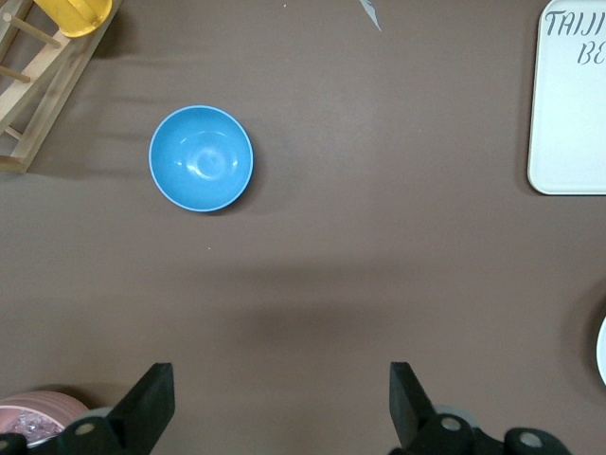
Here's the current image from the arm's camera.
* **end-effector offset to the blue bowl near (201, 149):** left: 5 inches / up: 6 inches / forward: 14 inches
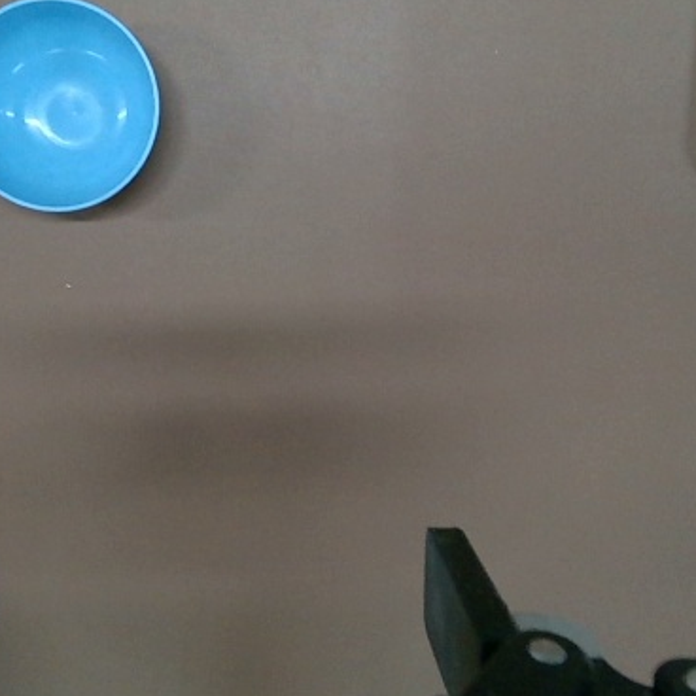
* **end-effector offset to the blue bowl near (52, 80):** left: 5 inches / up: 6 inches / forward: 14 inches
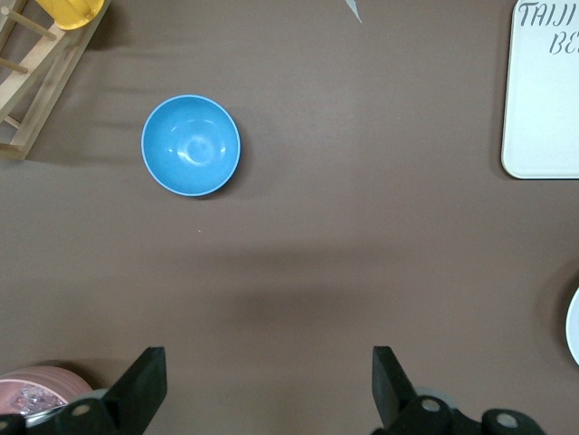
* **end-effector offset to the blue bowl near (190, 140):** left: 5 inches / up: 6 inches / forward: 14 inches
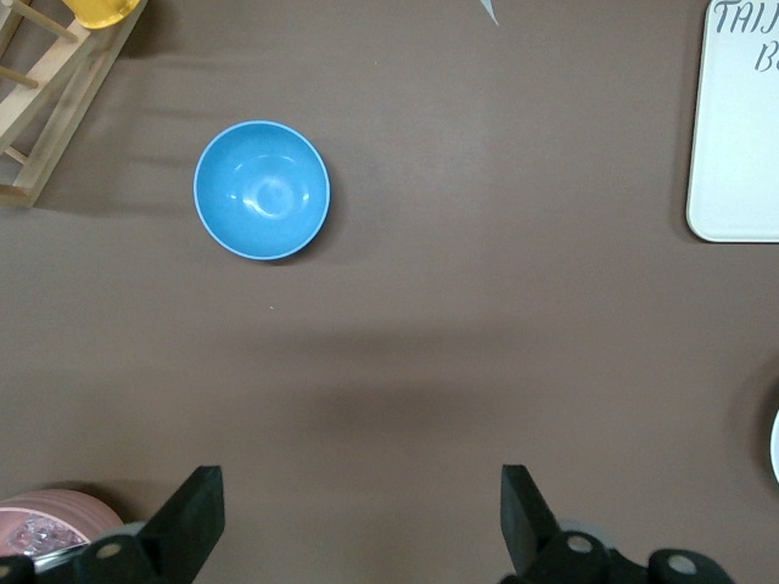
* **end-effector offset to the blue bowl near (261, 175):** left: 5 inches / up: 6 inches / forward: 14 inches
